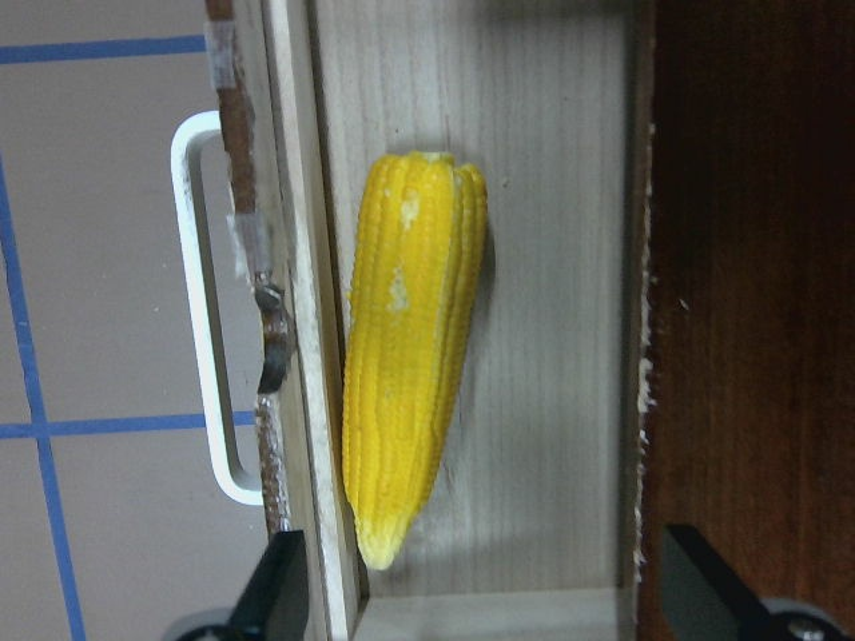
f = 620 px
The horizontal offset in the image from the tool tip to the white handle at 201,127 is 10.5 cm to the left.
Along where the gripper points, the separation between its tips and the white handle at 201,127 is 10.1 cm.
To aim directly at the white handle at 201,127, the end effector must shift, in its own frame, up.
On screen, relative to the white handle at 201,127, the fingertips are lower.
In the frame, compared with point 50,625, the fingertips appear higher.
